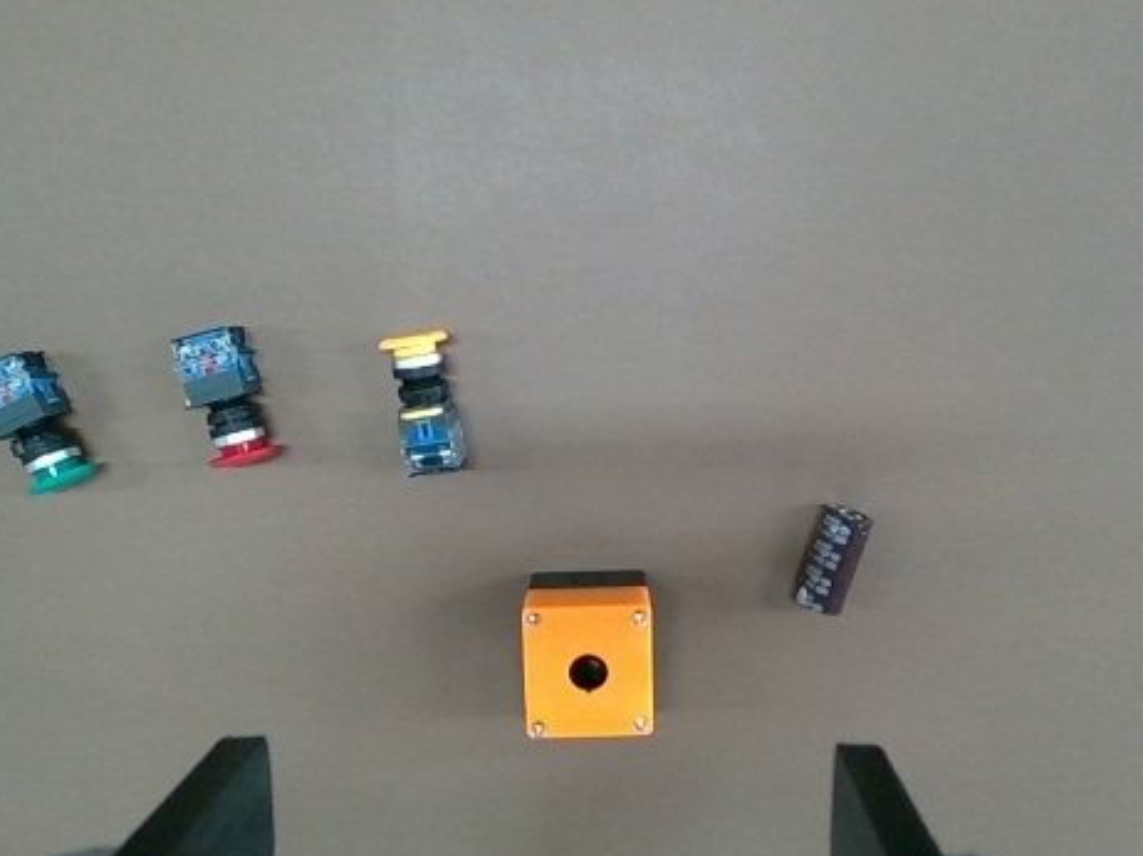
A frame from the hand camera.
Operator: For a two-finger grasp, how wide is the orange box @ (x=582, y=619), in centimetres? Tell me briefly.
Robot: Looks like 7.2cm.
